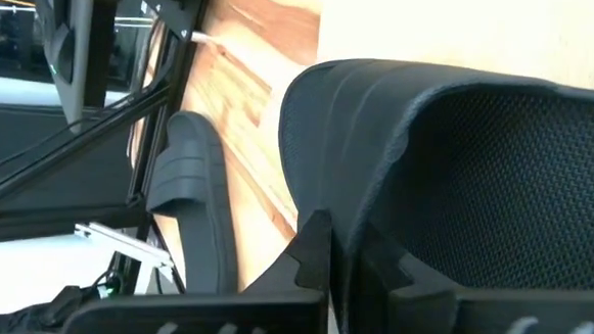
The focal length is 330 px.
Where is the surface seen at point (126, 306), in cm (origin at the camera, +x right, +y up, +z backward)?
(-1.8, -1.5, -3.5)

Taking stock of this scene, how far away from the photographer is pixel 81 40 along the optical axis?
70.5 centimetres

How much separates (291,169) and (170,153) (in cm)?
27.3

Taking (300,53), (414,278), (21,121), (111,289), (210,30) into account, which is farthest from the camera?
(21,121)

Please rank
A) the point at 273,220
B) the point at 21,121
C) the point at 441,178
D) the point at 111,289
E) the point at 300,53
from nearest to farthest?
the point at 441,178
the point at 300,53
the point at 273,220
the point at 111,289
the point at 21,121

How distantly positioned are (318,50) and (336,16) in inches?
0.85

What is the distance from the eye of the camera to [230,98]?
0.370 meters

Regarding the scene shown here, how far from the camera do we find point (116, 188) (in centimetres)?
56.4

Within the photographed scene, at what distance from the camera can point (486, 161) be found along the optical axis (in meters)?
0.109

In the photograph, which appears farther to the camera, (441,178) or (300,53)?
(300,53)

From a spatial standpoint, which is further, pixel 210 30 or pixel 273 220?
pixel 210 30

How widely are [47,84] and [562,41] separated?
3655 millimetres

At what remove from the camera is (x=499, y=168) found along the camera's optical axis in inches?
4.21

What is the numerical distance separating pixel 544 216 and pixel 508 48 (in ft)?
0.214

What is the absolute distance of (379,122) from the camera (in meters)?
0.081

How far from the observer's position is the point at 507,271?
10.8 centimetres

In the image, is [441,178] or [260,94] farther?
[260,94]

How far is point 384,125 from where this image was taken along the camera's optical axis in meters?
0.079

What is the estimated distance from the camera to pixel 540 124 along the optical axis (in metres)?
0.098

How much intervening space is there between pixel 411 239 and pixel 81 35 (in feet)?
2.684

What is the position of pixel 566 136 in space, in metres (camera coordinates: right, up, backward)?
(0.080, 0.009, -0.095)

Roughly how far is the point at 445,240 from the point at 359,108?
6.3cm

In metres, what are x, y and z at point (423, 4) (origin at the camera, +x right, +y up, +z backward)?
(0.058, 0.075, -0.150)
